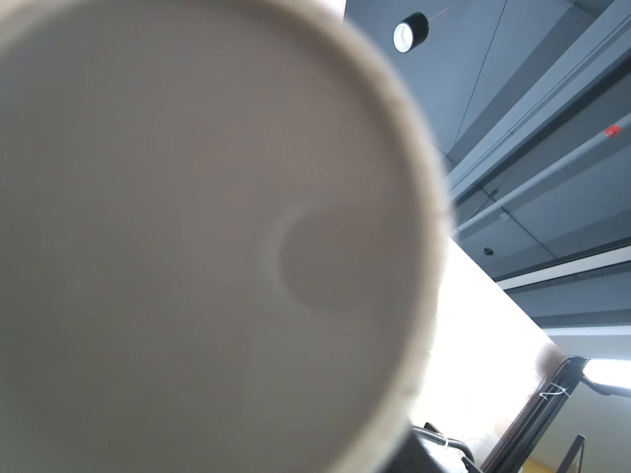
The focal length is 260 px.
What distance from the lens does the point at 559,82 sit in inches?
66.30

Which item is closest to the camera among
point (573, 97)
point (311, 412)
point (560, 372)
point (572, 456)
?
point (311, 412)

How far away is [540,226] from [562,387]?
244.3 cm

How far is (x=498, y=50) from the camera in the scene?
2121 mm

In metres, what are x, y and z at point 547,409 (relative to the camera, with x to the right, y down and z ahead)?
(0.595, 0.416, 0.706)

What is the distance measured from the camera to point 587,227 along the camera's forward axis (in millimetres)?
2332

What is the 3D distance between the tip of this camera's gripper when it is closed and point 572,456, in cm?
78.0

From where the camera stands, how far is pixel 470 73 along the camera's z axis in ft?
7.680

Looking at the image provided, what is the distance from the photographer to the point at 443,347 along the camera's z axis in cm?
76.5

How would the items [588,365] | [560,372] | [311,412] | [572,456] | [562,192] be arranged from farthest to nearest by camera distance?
1. [562,192]
2. [560,372]
3. [588,365]
4. [572,456]
5. [311,412]

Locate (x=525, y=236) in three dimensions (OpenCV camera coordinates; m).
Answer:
(2.107, 0.000, 2.767)

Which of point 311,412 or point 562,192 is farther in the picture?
point 562,192

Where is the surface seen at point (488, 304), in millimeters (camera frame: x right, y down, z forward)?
(517, 190, 819)

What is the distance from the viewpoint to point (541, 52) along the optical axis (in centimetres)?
196.0

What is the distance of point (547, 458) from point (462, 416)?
20.1 centimetres

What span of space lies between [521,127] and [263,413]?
2.561 meters

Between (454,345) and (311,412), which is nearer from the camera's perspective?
(311,412)

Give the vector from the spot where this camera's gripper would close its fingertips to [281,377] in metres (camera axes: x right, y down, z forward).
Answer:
(-0.009, 0.005, 0.018)

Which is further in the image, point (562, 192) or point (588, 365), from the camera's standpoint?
point (562, 192)

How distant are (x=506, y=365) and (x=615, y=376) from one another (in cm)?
20.0

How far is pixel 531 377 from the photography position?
0.759 metres

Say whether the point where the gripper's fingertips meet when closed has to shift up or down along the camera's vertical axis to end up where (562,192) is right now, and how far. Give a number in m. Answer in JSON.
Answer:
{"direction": "up", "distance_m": 0.394}

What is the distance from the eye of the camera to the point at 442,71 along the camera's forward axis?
2499 mm

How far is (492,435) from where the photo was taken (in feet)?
2.304

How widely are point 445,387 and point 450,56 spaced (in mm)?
2606

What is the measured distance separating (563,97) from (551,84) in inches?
4.29
